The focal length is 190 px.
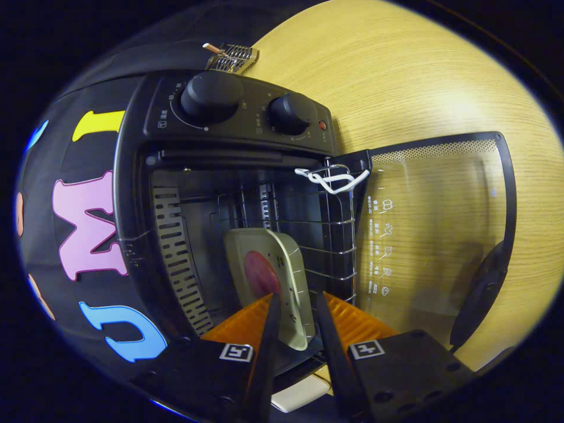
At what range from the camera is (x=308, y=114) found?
0.421 ft

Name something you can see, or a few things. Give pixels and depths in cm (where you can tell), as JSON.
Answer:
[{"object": "small metal rack", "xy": [234, 57]}, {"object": "pale tray", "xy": [289, 276]}, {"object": "wire rack", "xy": [333, 235]}, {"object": "wooden counter", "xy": [412, 77]}, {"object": "glass door", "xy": [436, 223]}, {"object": "open toaster oven", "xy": [147, 194], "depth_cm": 9.5}]

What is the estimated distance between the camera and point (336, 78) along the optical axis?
17.5 cm

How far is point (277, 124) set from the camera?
0.13 metres

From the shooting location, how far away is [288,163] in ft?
0.48

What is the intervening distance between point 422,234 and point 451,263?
0.04 meters

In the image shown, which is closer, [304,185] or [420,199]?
[420,199]

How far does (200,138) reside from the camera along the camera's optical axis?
0.315 ft

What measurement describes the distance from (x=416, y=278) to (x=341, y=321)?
0.361 ft

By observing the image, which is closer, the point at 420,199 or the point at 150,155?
the point at 150,155

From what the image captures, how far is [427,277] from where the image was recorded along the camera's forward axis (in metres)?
0.14

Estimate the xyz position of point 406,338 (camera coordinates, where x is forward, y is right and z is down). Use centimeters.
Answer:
(5.4, 5.5, 6.6)

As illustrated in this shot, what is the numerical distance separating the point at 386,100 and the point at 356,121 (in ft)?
0.15

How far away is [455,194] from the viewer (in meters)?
0.11

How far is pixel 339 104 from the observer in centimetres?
18.3

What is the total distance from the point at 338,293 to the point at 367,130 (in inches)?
7.47

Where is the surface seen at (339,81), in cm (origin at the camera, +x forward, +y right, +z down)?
(17.3, 6.5, -18.2)
